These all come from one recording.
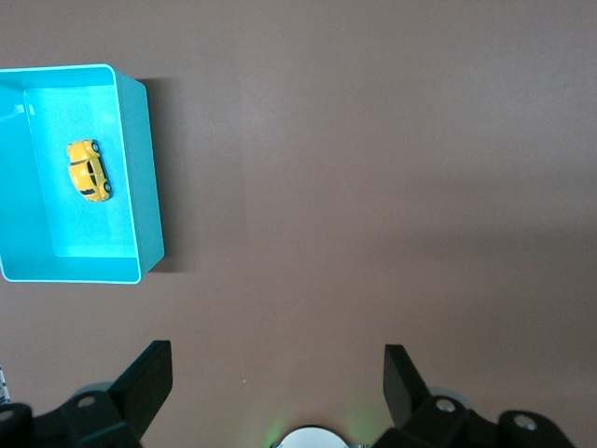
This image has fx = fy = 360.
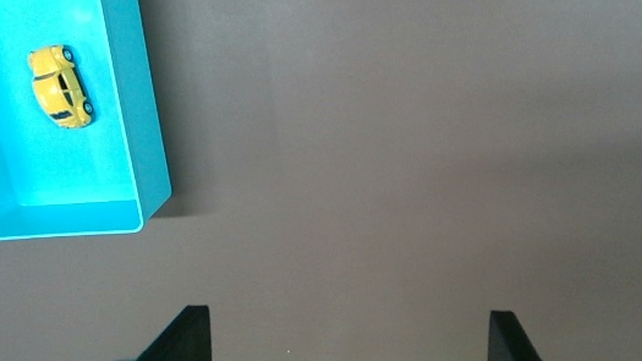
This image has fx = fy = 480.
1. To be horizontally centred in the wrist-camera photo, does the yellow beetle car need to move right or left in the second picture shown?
Right.
